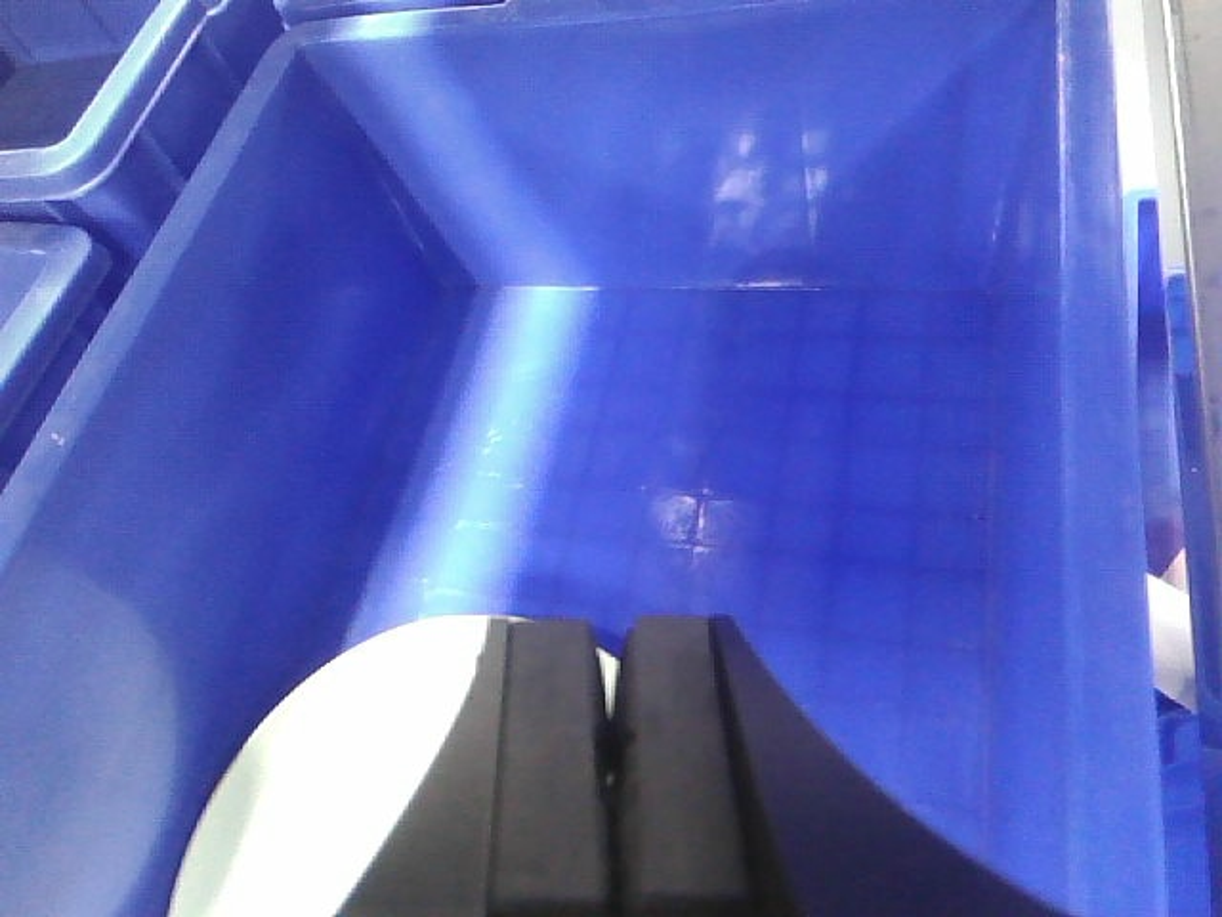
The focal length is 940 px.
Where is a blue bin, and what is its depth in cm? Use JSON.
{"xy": [604, 314], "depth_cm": 52.7}
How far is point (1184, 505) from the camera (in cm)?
39.3
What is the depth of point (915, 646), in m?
0.39
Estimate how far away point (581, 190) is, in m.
0.48
